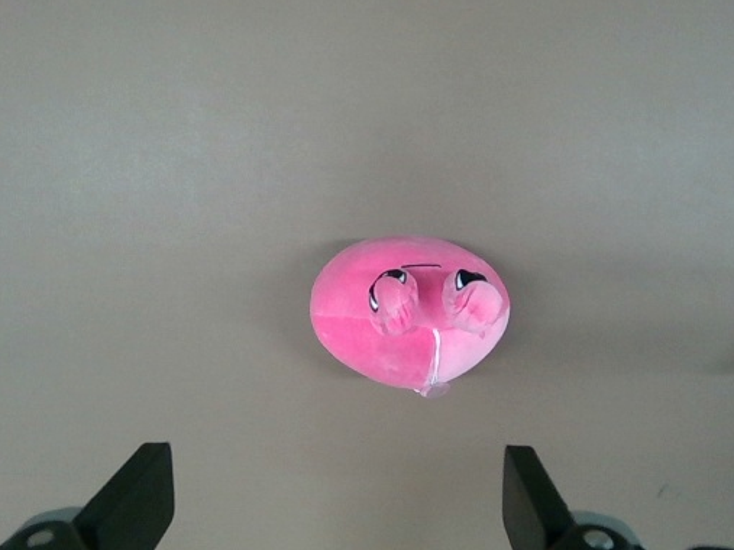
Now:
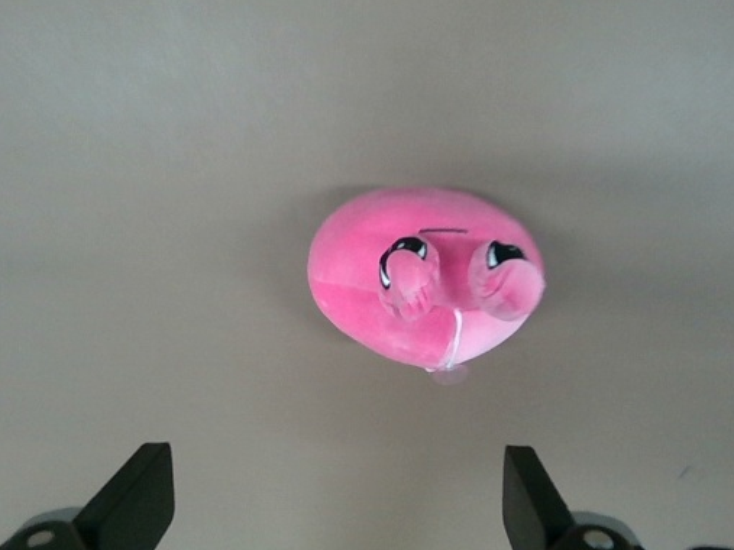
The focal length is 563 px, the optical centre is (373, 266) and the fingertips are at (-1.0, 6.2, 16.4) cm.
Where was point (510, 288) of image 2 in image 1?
[474, 303]
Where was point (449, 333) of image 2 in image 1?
[430, 351]
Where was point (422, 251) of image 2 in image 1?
[402, 277]
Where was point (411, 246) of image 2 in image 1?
[393, 274]
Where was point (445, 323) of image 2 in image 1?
[426, 342]
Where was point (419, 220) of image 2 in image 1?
[401, 258]
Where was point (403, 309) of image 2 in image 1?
[388, 324]
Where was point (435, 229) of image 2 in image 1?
[414, 264]
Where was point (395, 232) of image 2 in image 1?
[382, 268]
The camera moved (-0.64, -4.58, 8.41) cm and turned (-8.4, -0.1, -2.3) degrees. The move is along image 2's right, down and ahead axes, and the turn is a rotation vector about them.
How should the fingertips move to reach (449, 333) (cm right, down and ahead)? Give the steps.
Match in image 1: (430, 351)
Lens distortion: small
Corrected for the turn = (430, 351) rotated by (8.4, 0.1, 2.3) degrees = (429, 270)
Disparity in y = 270 - 333 = -63 px
Pixels from centre = 270 - 266 = 4 px
Depth = (focal length · move down - pixels from centre · move ahead) / disparity = (563 · (-4.58) - 4 · 8.41) / (-63) = (-2578.54 - 33.64) / (-63) = -2612.18 / (-63) = 41.5 cm
Right of the camera = (x - centre x) · depth / focal length = (449 - 373) · 41.5 / 563 = 5.6 cm
Down from the camera = (y - centre y) · depth / focal length = (333 - 266) · 41.5 / 563 = 4.9 cm
From the fingertips = (right, down, depth) - fingertips = (5.6, 4.9, 41.5) - (-1.0, 6.2, 16.4) = (6.6, -1.3, 25.1) cm
Between the fingers? no
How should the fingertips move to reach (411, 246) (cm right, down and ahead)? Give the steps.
Match in image 1: (393, 274)
Lens distortion: small
Corrected for the turn = (393, 274) rotated by (8.4, 0.1, 2.3) degrees = (395, 192)
Disparity in y = 192 - 246 = -54 px
Pixels from centre = 192 - 266 = -74 px
Depth = (focal length · move down - pixels from centre · move ahead) / disparity = (563 · (-4.58) - (-74) · 8.41) / (-54) = (-2578.54 - (-622.34)) / (-54) = -1956.2 / (-54) = 36.2 cm
Right of the camera = (x - centre x) · depth / focal length = (411 - 373) · 36.2 / 563 = 2.4 cm
Down from the camera = (y - centre y) · depth / focal length = (246 - 266) · 36.2 / 563 = -1.3 cm
From the fingertips = (right, down, depth) - fingertips = (2.4, -1.3, 36.2) - (-1.0, 6.2, 16.4) = (3.4, -7.5, 19.8) cm
Between the fingers? no
